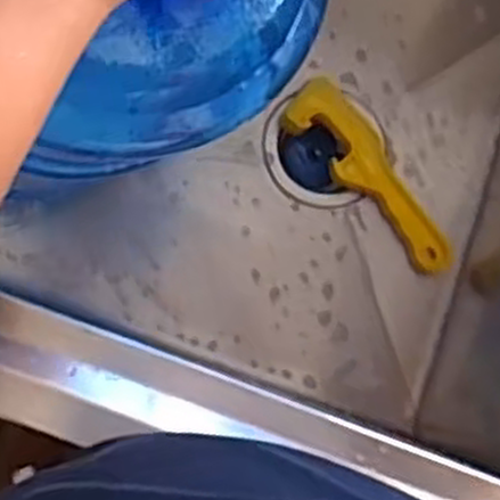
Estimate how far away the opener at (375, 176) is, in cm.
84.2
